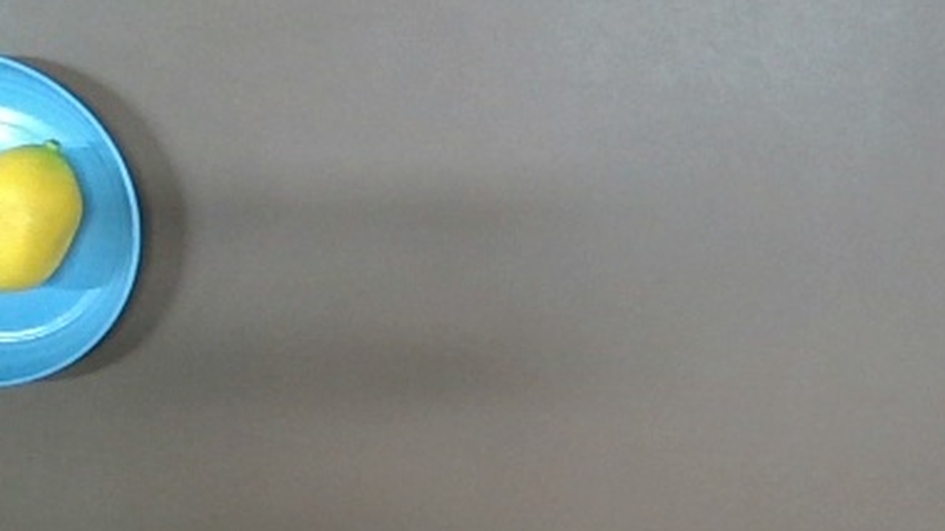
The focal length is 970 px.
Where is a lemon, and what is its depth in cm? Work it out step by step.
Location: (13, 218)
Edges: (12, 148), (12, 290)
Apparent size = 290 - 148 = 142 px
Actual size ≈ 8.0 cm
Depth = focal length × actual size / apparent size = 970 × 8.0 / 142 = 54.6 cm
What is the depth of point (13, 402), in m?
0.61
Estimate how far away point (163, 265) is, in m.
0.59
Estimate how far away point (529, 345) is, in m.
0.61
